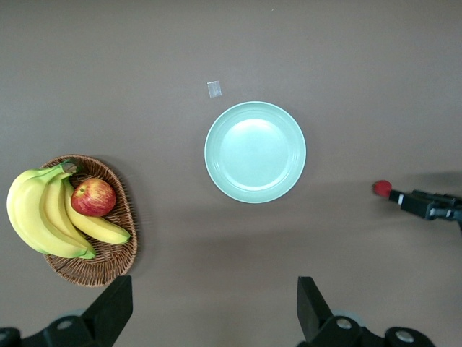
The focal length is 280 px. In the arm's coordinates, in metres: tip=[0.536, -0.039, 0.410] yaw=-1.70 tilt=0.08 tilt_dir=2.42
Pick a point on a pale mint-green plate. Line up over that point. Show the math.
Pale mint-green plate: at (255, 152)
Spot straight below the gripper: (237, 176)
Gap right in the image ~ 0.039 m
Gap up in the image ~ 0.048 m
Image right, in the arm's axes = (cos(yaw), sin(yaw)) = (cos(-1.70), sin(-1.70)) = (-0.129, -0.992)
Image up, in the arm's axes = (-sin(yaw), cos(yaw)) = (0.992, -0.129)
Move = gap right * image right + gap up * image up = 0.039 * (-0.129, -0.992) + 0.048 * (0.992, -0.129) = (0.043, -0.045) m
Goal = tip + move = (0.536, -0.039) + (0.043, -0.045) = (0.579, -0.084) m
Distance to move = sqrt(0.043**2 + (-0.045)**2) = 0.062 m
Lined up already (within 0.02 m)? 0.062 >= 0.02, so no
